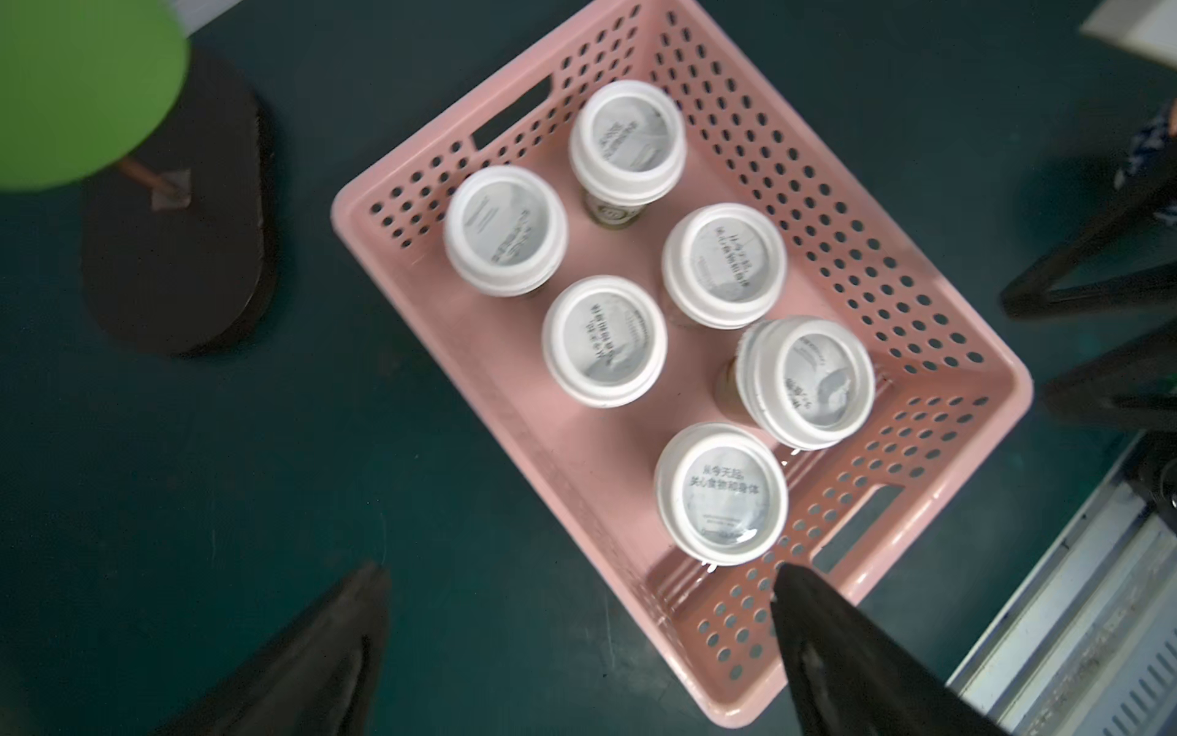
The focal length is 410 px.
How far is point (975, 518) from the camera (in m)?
0.303
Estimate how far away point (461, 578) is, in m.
0.281
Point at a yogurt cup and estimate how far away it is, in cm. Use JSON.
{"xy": [504, 233], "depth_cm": 23.5}
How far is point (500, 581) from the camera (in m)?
0.282
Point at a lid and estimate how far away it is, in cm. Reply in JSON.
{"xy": [725, 264], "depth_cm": 24.6}
